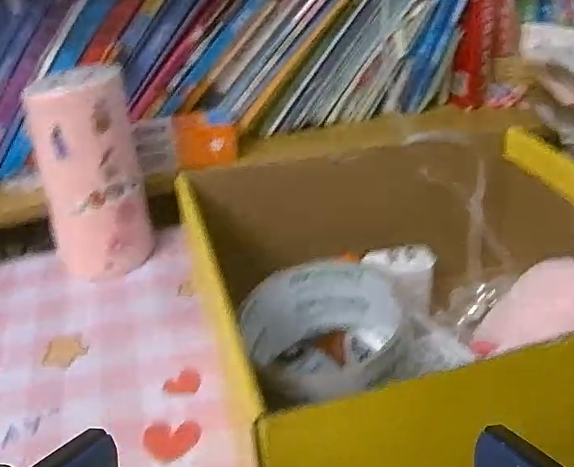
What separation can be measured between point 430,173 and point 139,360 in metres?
0.24

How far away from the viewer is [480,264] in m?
0.46

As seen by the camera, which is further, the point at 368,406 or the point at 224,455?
the point at 224,455

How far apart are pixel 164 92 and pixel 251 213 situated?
271 mm

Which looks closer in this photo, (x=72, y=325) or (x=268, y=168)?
(x=268, y=168)

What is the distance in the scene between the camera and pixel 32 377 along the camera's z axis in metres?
0.40

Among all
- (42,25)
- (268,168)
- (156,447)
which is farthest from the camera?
(42,25)

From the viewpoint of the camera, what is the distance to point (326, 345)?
34.2 cm

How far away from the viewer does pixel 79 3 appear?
0.54m

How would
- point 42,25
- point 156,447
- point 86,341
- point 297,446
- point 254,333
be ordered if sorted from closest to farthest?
point 297,446
point 254,333
point 156,447
point 86,341
point 42,25

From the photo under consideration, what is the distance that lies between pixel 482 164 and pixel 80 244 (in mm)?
323

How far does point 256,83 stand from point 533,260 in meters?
0.35

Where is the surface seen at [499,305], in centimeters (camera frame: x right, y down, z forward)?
(12.3, 4.1, 33.9)

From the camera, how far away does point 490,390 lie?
0.712 feet

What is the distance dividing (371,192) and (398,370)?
0.559 ft

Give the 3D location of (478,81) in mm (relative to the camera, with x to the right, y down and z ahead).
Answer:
(228, -185, 693)

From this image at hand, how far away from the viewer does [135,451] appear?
333mm

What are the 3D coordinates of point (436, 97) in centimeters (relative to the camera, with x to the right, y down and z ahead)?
(17.8, -16.4, 70.6)

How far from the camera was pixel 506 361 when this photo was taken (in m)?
0.21

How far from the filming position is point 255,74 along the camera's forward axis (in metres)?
0.62

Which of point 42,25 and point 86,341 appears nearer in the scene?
point 86,341

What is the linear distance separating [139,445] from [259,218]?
0.531 ft

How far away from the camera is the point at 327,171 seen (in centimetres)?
39.8
